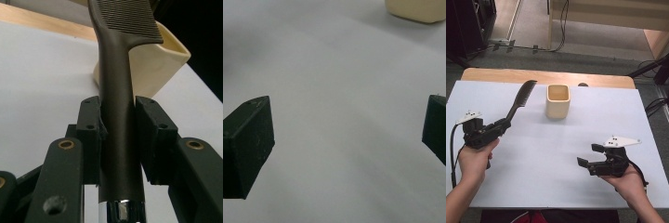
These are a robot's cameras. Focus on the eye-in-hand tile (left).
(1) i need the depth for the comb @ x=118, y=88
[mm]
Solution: Around 94 millimetres.
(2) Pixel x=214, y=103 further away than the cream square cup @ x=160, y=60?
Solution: Yes.
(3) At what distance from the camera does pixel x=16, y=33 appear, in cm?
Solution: Around 29.5 centimetres.
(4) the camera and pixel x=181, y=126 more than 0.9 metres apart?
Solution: No.
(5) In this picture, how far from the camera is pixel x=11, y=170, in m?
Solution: Around 0.169 metres.
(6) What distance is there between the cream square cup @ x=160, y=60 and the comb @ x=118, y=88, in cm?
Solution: Around 16.6 centimetres.
